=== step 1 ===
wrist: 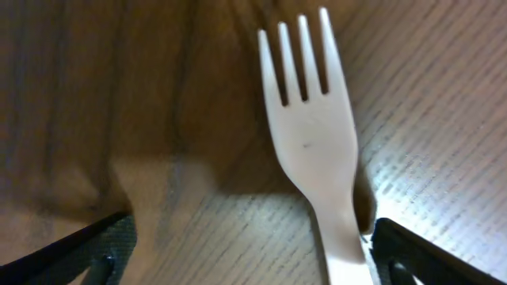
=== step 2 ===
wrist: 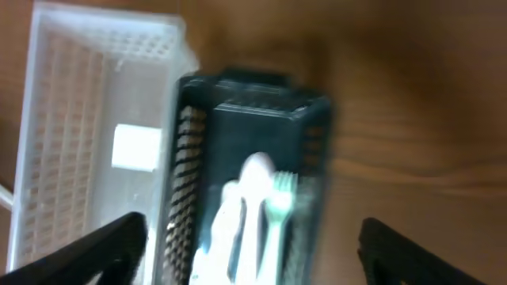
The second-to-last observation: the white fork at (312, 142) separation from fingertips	4.1 cm
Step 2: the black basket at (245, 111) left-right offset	left by 0.8 cm
